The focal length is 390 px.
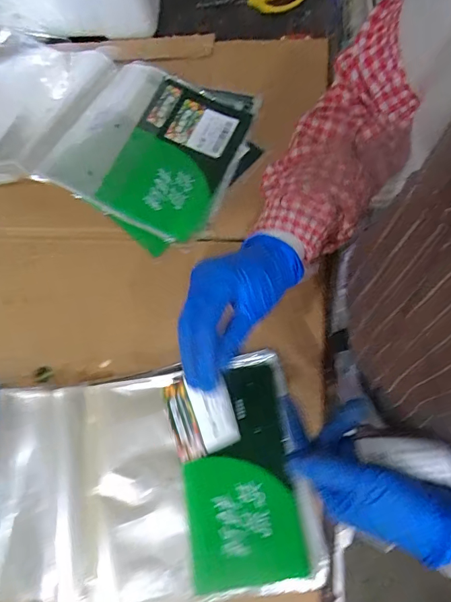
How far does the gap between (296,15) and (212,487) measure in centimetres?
56.6

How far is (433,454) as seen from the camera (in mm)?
265

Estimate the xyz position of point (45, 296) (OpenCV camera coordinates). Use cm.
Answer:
(-21.1, -0.5, 45.8)

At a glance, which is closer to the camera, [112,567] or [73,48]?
[112,567]

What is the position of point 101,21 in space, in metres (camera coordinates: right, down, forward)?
(-0.161, -0.362, 0.513)

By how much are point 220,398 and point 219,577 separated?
0.178 m

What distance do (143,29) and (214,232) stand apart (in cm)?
34.5

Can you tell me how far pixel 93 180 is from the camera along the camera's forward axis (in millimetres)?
454

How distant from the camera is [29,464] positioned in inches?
14.78

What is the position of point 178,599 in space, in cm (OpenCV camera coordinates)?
(-4.1, 25.9, 33.4)

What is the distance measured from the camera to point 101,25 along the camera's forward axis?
52.0cm

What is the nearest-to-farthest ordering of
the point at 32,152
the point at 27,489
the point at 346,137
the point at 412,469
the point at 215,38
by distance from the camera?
the point at 412,469, the point at 346,137, the point at 27,489, the point at 32,152, the point at 215,38

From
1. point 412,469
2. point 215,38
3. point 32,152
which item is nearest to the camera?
point 412,469

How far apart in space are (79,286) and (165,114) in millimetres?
232

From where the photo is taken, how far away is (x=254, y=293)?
0.298 m

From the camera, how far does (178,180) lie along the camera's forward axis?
467mm

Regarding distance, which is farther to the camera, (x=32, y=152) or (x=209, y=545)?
(x=32, y=152)

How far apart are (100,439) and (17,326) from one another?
6.68 inches

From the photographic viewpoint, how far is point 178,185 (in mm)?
466

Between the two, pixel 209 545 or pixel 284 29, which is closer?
pixel 209 545

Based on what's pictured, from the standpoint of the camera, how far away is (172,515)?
1.185 feet

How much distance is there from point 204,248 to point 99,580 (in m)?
0.339

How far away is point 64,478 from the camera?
0.374m
